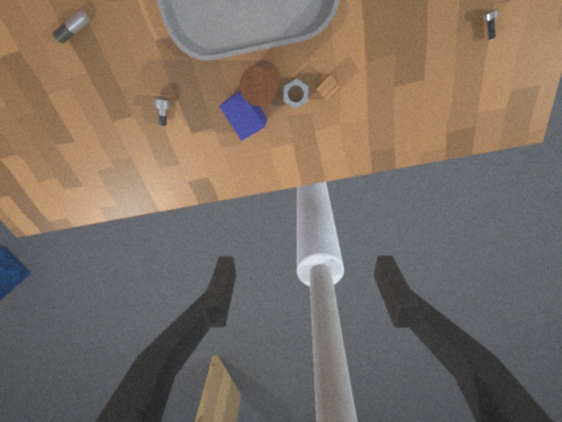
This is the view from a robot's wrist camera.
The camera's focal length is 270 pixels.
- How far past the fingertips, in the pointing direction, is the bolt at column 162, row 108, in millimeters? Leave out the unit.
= 281
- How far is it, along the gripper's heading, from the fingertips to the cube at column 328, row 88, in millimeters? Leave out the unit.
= 270
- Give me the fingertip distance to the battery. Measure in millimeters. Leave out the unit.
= 418
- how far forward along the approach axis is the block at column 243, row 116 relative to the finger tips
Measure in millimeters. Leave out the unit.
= 252
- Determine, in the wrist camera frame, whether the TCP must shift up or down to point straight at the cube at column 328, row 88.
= up
